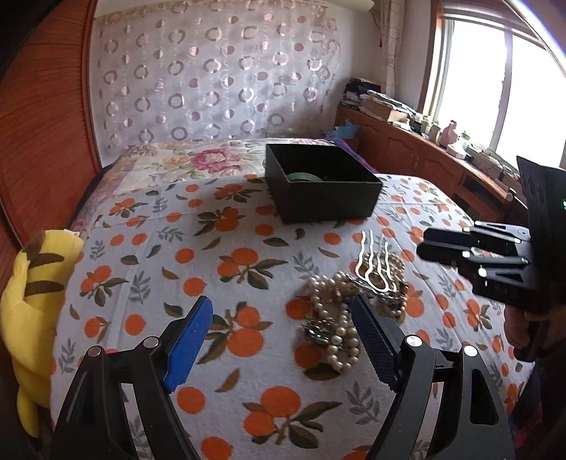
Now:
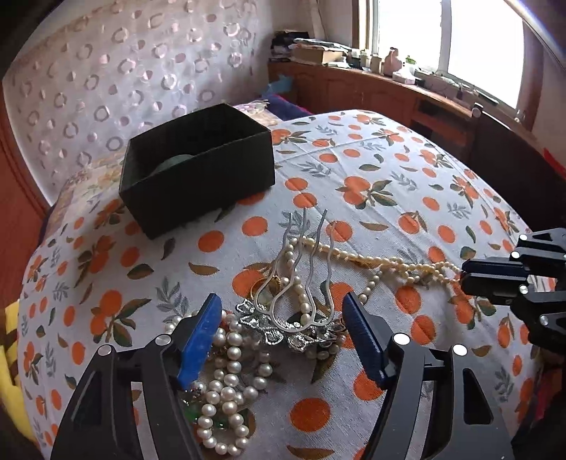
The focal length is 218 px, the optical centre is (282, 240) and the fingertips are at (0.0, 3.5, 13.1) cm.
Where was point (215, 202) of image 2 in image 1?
[334, 216]
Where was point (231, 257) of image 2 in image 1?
[347, 251]
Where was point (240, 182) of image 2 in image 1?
[355, 208]
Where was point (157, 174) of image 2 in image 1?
[308, 182]
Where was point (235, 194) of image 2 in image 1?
[348, 215]
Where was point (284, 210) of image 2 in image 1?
[377, 234]
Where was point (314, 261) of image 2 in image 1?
[394, 266]
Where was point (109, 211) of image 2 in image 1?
[231, 190]
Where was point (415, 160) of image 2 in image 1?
[454, 226]
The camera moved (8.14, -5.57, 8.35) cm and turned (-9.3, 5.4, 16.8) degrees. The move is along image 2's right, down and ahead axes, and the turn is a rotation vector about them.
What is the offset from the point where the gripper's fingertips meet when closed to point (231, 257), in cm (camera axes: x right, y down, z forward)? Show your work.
Same point in image 1: (347, 251)
Lens distortion: small
Without the rotation = (347, 251) rotated by (9.3, -5.4, -16.8) degrees = (321, 200)
Shift in x = 321 − 231 = 90 px
Pixels from centre = 321 − 282 = 39 px
Depth = (focal length × move right − pixels from centre × move ahead) / shift = (218 × 8.14 − 39 × 8.35) / 90 = (1774.52 − 325.65) / 90 = 1448.87 / 90 = 16.1 cm
Right of the camera = (x − centre x) × depth / focal length = (231 − 282) × 16.1 / 218 = -3.8 cm
Down from the camera = (y − centre y) × depth / focal length = (257 − 240) × 16.1 / 218 = 1.3 cm
Offset = (right, down, depth) − fingertips = (-3.8, 1.3, 16.1) − (0.0, 3.5, 13.1) = (-3.8, -2.2, 3.0) cm
Between the fingers? no
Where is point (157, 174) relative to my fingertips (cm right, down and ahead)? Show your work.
Same point in image 1: (308, 182)
Lens distortion: too large to triangulate
Depth by eye ≈ 13.0 cm
Right of the camera ≈ -8.8 cm
Down from the camera ≈ -4.7 cm
Offset = (right, down, depth) − fingertips = (-8.8, -4.7, 13.0) − (0.0, 3.5, 13.1) = (-8.8, -8.2, -0.1) cm
Between the fingers? no
